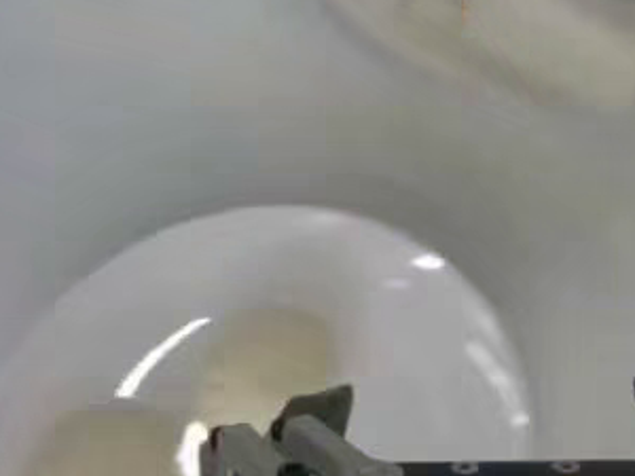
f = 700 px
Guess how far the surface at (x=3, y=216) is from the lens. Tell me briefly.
The surface at (x=3, y=216) lies at roughly 38.8 centimetres from the camera.

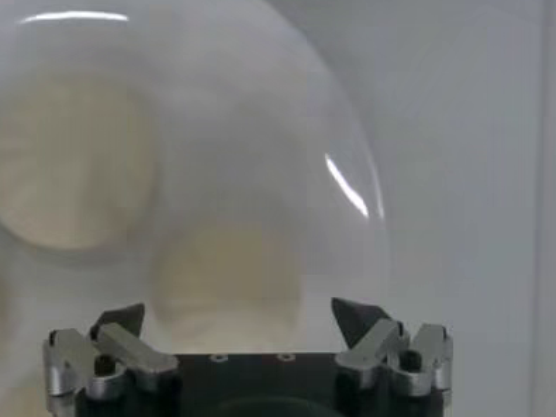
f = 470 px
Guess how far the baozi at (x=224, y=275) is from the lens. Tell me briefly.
The baozi at (x=224, y=275) lies at roughly 24.9 centimetres from the camera.

